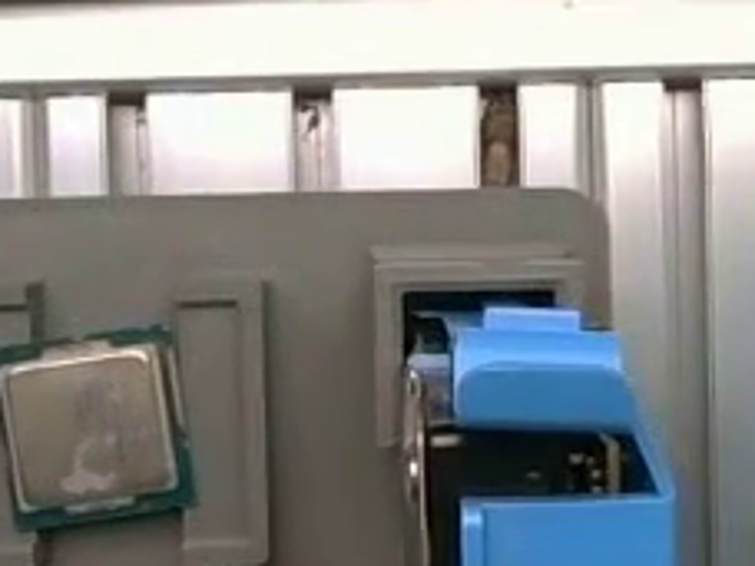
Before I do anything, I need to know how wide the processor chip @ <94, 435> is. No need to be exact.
3 centimetres
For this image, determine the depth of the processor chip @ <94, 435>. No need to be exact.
26 centimetres
